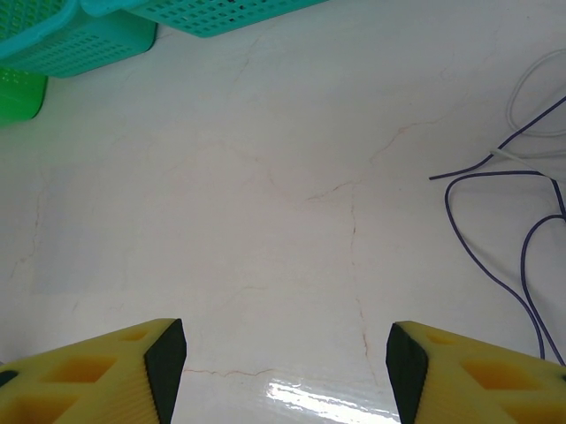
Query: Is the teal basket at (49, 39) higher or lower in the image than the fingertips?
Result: higher
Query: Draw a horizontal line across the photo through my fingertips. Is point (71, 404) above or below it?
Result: below
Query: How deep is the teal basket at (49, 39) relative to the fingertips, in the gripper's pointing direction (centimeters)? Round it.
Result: 31 cm
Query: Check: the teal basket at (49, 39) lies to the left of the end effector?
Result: yes
